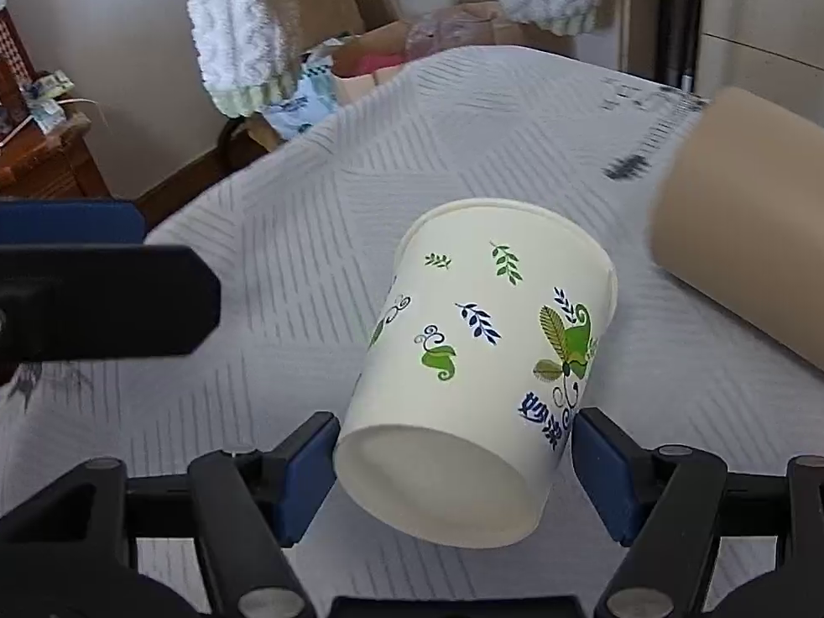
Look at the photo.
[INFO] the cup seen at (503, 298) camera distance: 13.8 cm
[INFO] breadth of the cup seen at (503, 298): 4.8 cm
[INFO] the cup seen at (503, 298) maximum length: 8.3 cm
